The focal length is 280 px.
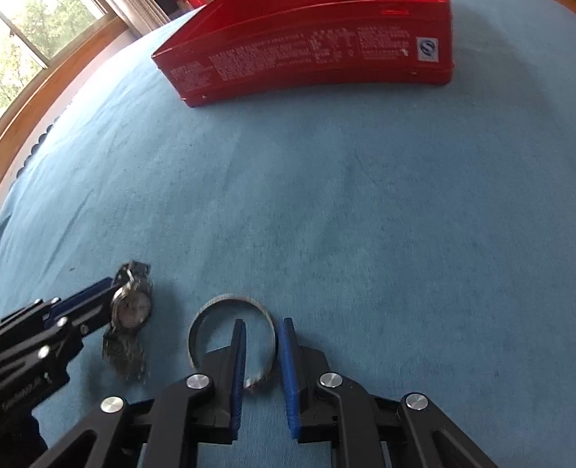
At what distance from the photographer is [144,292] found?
144 mm

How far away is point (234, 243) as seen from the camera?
15.6cm

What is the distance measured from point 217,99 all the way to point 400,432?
0.265 m

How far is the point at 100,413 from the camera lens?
5.0cm

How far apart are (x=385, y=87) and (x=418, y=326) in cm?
16.4

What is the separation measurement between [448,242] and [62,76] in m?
1.821

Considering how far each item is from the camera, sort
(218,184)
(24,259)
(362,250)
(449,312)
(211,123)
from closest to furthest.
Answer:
(449,312) < (362,250) < (218,184) < (211,123) < (24,259)

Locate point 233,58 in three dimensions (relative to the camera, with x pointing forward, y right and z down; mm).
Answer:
(189, -39, -140)

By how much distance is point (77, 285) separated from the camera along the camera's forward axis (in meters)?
0.186

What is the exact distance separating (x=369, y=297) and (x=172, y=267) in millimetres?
116

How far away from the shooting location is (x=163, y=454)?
0.140 feet

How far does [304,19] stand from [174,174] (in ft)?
0.494

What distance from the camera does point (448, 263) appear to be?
0.380 feet

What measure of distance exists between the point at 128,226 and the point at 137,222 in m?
0.010

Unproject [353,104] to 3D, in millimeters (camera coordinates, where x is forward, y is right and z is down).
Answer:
(179, 47, -90)

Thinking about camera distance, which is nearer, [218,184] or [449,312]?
[449,312]

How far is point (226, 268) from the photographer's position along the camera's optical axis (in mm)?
150

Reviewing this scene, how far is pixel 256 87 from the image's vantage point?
215 mm

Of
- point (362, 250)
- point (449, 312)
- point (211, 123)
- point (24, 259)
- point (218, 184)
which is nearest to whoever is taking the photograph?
point (449, 312)

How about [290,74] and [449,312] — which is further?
[290,74]

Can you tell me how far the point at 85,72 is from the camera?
3.770ft

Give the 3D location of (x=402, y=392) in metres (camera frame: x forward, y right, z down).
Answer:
(0.098, 0.050, 0.065)

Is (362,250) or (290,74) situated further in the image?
(290,74)
